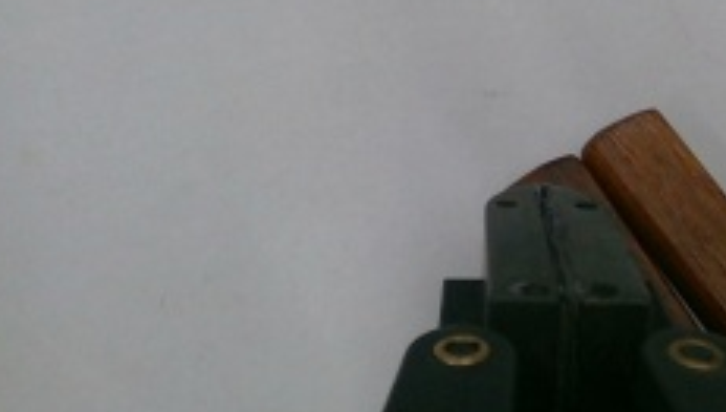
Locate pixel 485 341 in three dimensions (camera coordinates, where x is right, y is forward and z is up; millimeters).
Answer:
(12, 68, -14)

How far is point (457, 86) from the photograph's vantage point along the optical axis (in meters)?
0.130

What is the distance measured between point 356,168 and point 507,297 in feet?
0.193

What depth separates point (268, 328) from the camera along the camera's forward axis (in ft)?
0.384

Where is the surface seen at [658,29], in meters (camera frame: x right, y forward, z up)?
(0.058, 0.127, 0.035)

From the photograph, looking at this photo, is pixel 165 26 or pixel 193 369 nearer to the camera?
pixel 193 369

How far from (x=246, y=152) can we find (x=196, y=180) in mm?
10

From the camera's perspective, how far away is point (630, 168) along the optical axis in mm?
91

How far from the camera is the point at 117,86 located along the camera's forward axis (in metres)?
0.144

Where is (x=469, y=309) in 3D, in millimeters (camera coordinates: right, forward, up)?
(13, 84, -13)

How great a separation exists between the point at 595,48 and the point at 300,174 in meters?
0.061

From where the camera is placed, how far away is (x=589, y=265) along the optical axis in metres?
0.075

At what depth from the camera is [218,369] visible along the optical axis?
4.56 inches

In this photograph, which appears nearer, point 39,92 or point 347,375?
point 347,375

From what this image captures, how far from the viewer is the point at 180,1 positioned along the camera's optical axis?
151 mm

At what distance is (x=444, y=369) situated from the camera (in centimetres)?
6.5

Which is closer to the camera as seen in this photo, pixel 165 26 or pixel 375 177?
pixel 375 177

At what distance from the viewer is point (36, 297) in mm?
128

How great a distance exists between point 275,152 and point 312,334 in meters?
0.036

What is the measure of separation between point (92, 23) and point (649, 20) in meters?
0.115
